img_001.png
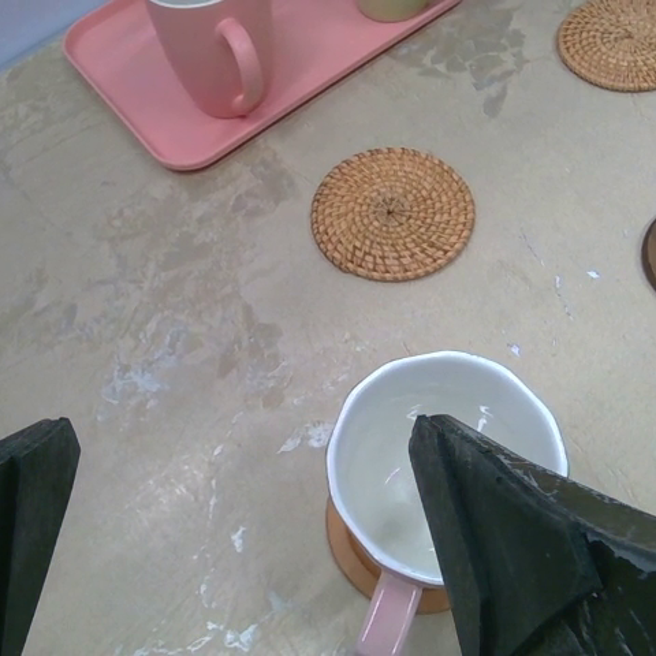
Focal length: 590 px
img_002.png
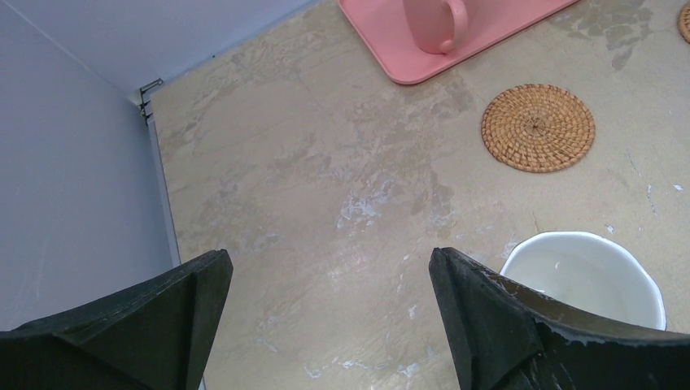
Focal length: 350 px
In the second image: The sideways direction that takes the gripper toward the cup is right.
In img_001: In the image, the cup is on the left.
